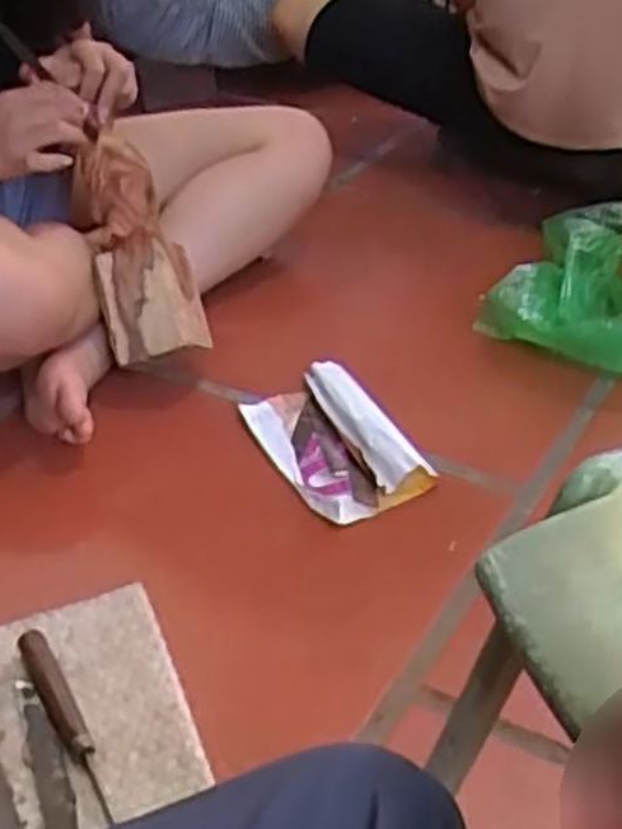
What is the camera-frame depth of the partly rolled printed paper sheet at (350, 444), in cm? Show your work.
Edge pixels: (308, 367), (416, 498)
Real span across the view: about 15.7 cm
Apparent span = sqrt((416 - 308)^2 + (498 - 367)^2) = 170 px
Focal length: about 1010 px
Distance from the camera = focal length * real span / apparent span = 1010 * 15.7 / 170 = 93.3 cm
